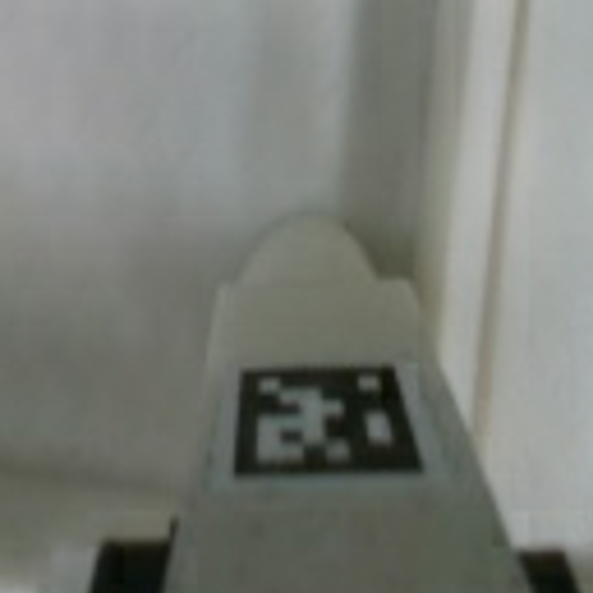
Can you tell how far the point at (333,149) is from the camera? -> About 5.5 inches
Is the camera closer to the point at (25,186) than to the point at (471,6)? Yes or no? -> No
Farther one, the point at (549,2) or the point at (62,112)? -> The point at (62,112)
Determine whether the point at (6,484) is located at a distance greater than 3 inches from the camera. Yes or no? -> Yes
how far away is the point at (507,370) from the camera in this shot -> About 4.8 inches
